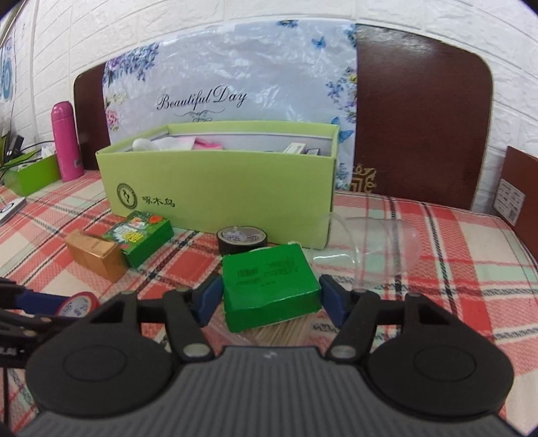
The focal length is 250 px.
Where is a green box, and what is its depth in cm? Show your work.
Pixel: (269, 285)
Edges: (224, 295), (315, 277)
Size in pixels = √((315 - 224)² + (295 - 277)²) = 93 px
Real size ≈ 5.0 cm
Distance from the camera = focal length × real size / size in pixels = 250 × 5.0 / 93 = 13.4 cm
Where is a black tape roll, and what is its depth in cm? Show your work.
Pixel: (234, 238)
Edges: (218, 242), (266, 234)
Size in pixels = √((266 - 218)² + (242 - 234)²) = 49 px
Real size ≈ 4.3 cm
Distance from the camera = focal length × real size / size in pixels = 250 × 4.3 / 49 = 21.9 cm
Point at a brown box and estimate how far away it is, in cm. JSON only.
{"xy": [100, 255], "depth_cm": 17.4}
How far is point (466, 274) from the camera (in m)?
0.181
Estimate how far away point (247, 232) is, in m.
0.224
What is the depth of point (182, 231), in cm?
25.8
